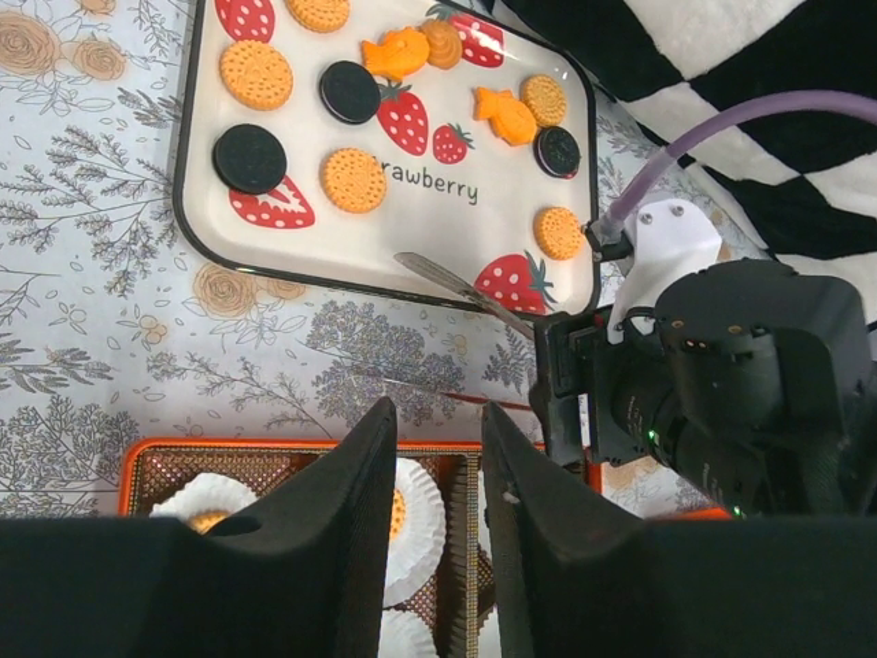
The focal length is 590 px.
Which sideways direction, as seen in the image, moves the gripper toward the strawberry tray located at [469, 226]? right
is the robot hand on the right or left of the cookies located at [354, 180] in this shot? right
